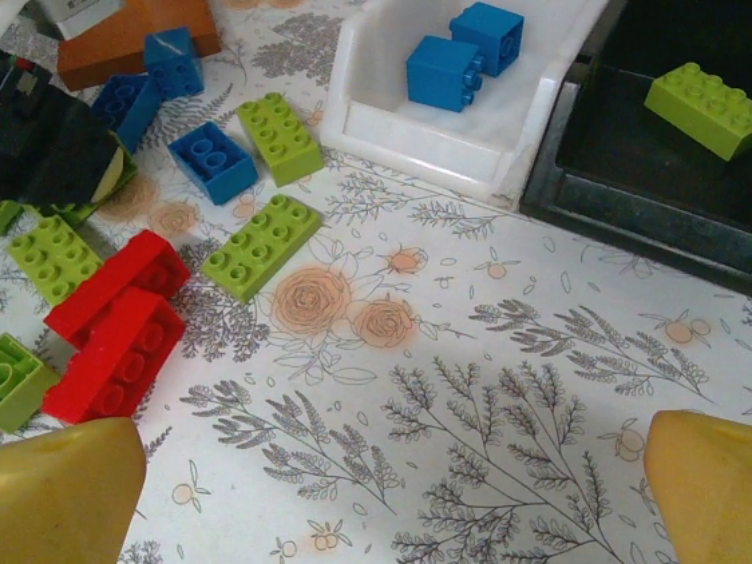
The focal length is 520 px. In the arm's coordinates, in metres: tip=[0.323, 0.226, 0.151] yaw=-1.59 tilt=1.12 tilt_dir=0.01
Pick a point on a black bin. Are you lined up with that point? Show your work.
Black bin: at (625, 209)
Spot straight below the gripper: (421, 559)
Error right in the image: about 0.104 m
Error up in the image: about 0.132 m
Image right, in the arm's axes = (cos(yaw), sin(yaw)) = (cos(-1.59), sin(-1.59)) = (-0.019, -1.000)
Image up, in the arm's axes = (-sin(yaw), cos(yaw)) = (1.000, -0.019)
Move = error right * image right + error up * image up = 0.104 * (-0.019, -1.000) + 0.132 * (1.000, -0.019) = (0.130, -0.107) m
Target = tip + move = (0.323, 0.226) + (0.130, -0.107) = (0.453, 0.119) m
Distance to move = sqrt(0.130^2 + (-0.107)^2) = 0.168 m
Lined up (within 0.02 m)? 0.168 >= 0.02, so no
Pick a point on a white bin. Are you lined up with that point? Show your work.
White bin: at (359, 83)
Spot straight below the gripper: (421, 559)
Error right in the image: about -0.019 m
Error up in the image: about 0.229 m
Image right, in the arm's axes = (cos(yaw), sin(yaw)) = (cos(-1.59), sin(-1.59)) = (-0.019, -1.000)
Image up, in the arm's axes = (-sin(yaw), cos(yaw)) = (1.000, -0.019)
Move = error right * image right + error up * image up = -0.019 * (-0.019, -1.000) + 0.229 * (1.000, -0.019) = (0.229, 0.015) m
Target = tip + move = (0.323, 0.226) + (0.229, 0.015) = (0.552, 0.241) m
Distance to move = sqrt(0.229^2 + 0.015^2) = 0.229 m
Lined up (within 0.02 m)? 0.229 >= 0.02, so no
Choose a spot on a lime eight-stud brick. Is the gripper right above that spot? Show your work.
Lime eight-stud brick: at (708, 110)
Spot straight below the gripper: (421, 559)
Error right in the image: about 0.182 m
Error up in the image: about 0.217 m
Image right, in the arm's axes = (cos(yaw), sin(yaw)) = (cos(-1.59), sin(-1.59)) = (-0.019, -1.000)
Image up, in the arm's axes = (-sin(yaw), cos(yaw)) = (1.000, -0.019)
Move = error right * image right + error up * image up = 0.182 * (-0.019, -1.000) + 0.217 * (1.000, -0.019) = (0.214, -0.186) m
Target = tip + move = (0.323, 0.226) + (0.214, -0.186) = (0.537, 0.040) m
Distance to move = sqrt(0.214^2 + (-0.186)^2) = 0.284 m
Lined up (within 0.02 m)? 0.284 >= 0.02, so no
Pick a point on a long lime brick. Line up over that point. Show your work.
Long lime brick: at (261, 245)
Spot straight below the gripper: (421, 559)
Error right in the image: about -0.076 m
Error up in the image: about 0.145 m
Image right, in the arm's axes = (cos(yaw), sin(yaw)) = (cos(-1.59), sin(-1.59)) = (-0.019, -1.000)
Image up, in the arm's axes = (-sin(yaw), cos(yaw)) = (1.000, -0.019)
Move = error right * image right + error up * image up = -0.076 * (-0.019, -1.000) + 0.145 * (1.000, -0.019) = (0.146, 0.073) m
Target = tip + move = (0.323, 0.226) + (0.146, 0.073) = (0.469, 0.299) m
Distance to move = sqrt(0.146^2 + 0.073^2) = 0.163 m
Already lined up (within 0.02 m)? 0.163 >= 0.02, so no
